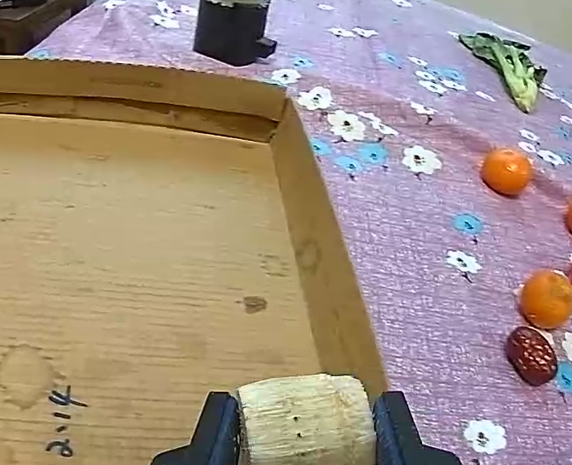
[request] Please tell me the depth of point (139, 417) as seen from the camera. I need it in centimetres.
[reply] 17.7
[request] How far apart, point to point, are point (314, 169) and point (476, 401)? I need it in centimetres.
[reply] 14.0
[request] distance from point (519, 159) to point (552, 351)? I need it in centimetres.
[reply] 16.3
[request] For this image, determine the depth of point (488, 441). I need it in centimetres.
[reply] 20.7
